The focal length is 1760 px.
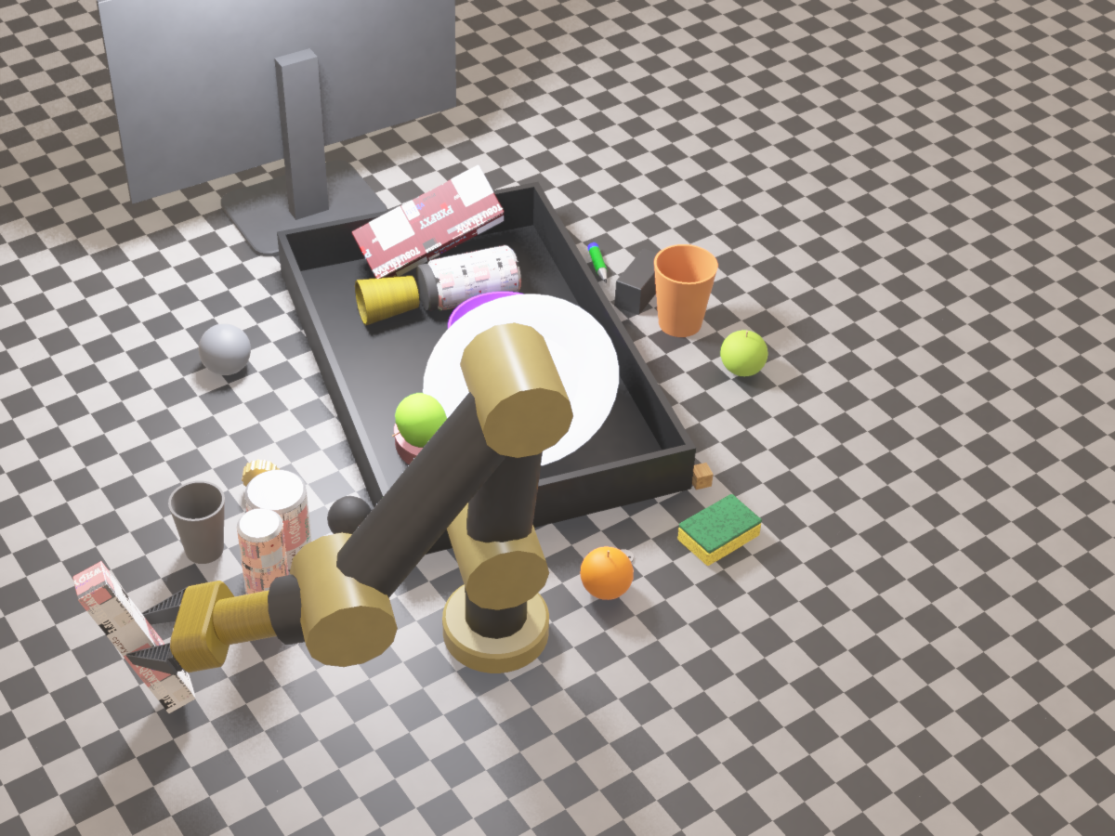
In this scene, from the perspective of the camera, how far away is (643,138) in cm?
286.6

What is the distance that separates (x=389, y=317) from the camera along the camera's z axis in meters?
2.499

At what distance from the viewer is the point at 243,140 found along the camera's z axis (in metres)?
2.558

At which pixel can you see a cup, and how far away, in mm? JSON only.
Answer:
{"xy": [385, 297], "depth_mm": 2471}

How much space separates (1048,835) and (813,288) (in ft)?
3.109

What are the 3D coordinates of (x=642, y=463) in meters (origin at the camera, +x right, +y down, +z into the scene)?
(0.107, 0.058, 2.226)

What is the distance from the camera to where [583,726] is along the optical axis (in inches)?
79.30

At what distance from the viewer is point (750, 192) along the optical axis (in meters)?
2.767

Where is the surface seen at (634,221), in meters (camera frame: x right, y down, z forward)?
(0.118, -0.302, 2.705)

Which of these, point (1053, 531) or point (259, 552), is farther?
point (1053, 531)

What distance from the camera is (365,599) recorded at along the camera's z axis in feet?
5.969

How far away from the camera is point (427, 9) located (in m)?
2.585

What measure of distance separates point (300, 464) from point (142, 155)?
20.81 inches

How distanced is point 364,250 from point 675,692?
824 mm

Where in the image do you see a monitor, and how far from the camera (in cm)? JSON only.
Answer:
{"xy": [270, 97], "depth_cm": 253.5}

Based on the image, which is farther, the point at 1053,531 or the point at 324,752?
the point at 1053,531

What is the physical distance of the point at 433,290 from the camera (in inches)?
97.74

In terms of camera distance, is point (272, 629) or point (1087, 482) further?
point (1087, 482)

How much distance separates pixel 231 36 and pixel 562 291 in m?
0.588
